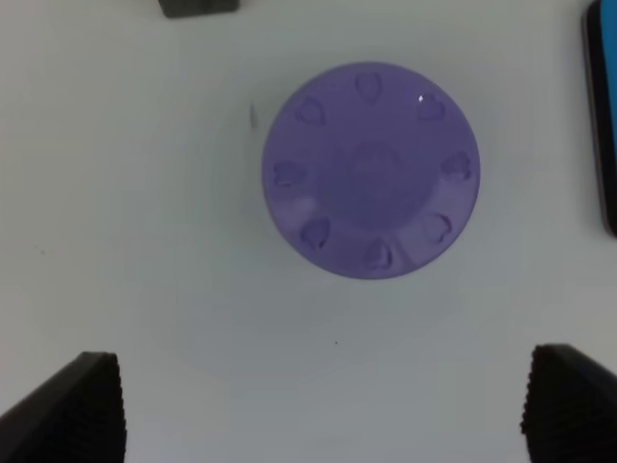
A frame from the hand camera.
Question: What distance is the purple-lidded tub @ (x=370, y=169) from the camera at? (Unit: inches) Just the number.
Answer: 8.7

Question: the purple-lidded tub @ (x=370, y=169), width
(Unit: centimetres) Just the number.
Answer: 7.5

